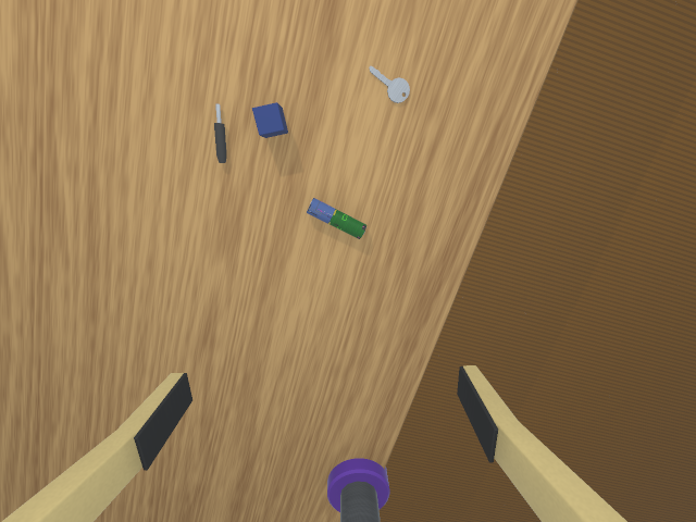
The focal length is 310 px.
[request] what depth is the block near (x=270, y=120) at
Use inches. A rough figure will do. Number only.
[reply] 11
[request] what depth is the plug near (x=220, y=137) at
Use inches. A rough figure will do. Number only.
[reply] 12
[request] what depth is the battery near (x=336, y=219) at
Use inches. A rough figure will do. Number only.
[reply] 13
[request] what depth is the key near (x=393, y=86) at
Use inches. A rough figure will do. Number only.
[reply] 12
